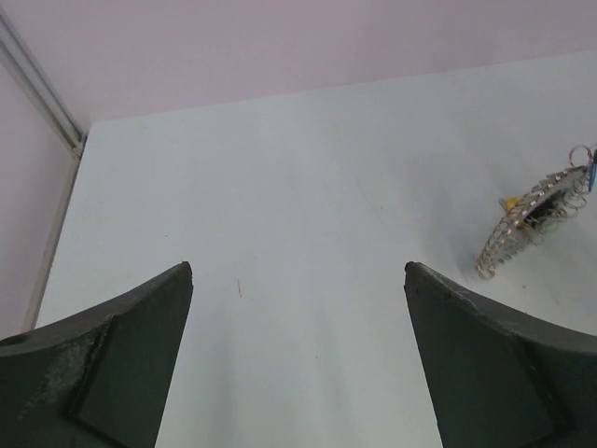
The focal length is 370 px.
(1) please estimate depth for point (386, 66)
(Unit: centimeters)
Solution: 67.7 cm
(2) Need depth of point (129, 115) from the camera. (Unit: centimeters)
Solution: 66.8 cm
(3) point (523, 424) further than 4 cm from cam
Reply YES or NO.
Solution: YES
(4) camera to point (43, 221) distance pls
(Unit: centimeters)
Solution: 55.7 cm
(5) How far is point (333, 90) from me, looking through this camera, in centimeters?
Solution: 68.2 cm
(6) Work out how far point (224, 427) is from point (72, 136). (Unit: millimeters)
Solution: 576 mm
